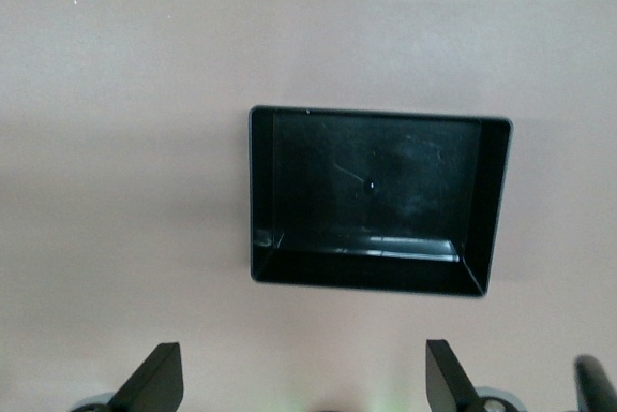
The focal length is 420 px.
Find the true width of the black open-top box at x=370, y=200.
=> ~33.1 cm
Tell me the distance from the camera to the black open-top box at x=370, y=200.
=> ~63.8 cm
